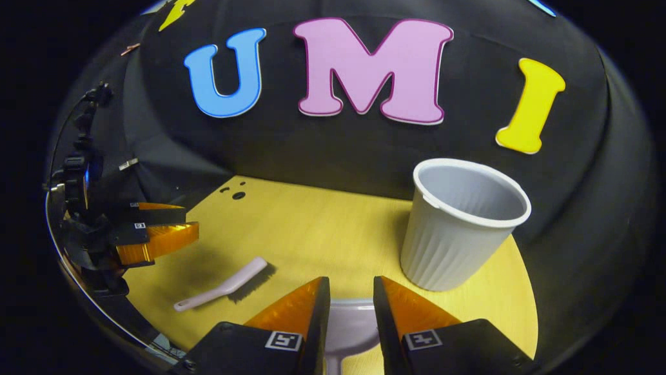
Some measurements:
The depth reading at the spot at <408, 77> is 37.1 cm.
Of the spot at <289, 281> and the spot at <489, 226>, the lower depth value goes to the spot at <489, 226>.
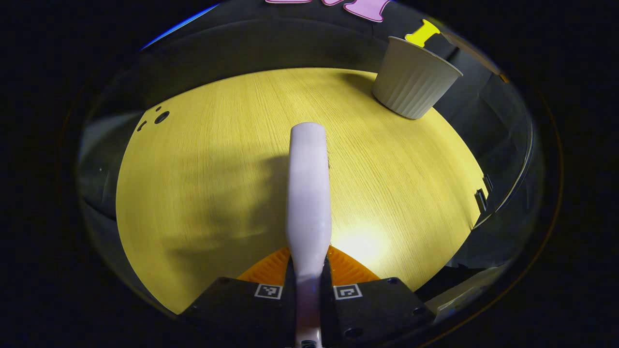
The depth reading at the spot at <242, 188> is 19.0 cm.
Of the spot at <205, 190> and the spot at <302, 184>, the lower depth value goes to the spot at <302, 184>.
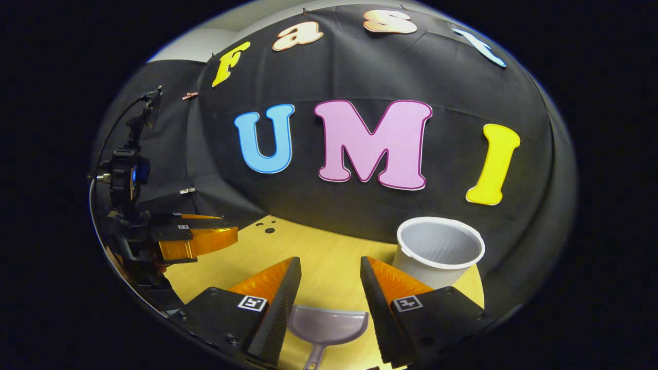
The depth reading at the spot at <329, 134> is 50.2 cm.
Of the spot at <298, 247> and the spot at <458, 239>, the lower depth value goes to the spot at <458, 239>.
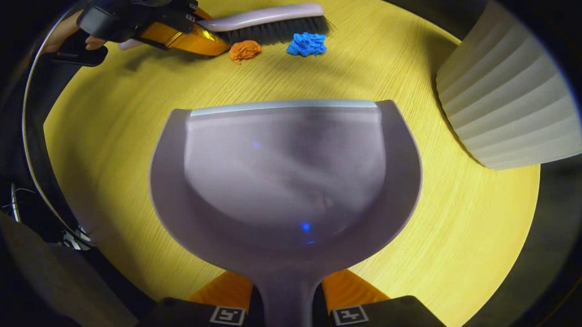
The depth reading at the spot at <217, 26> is 15.1 cm.
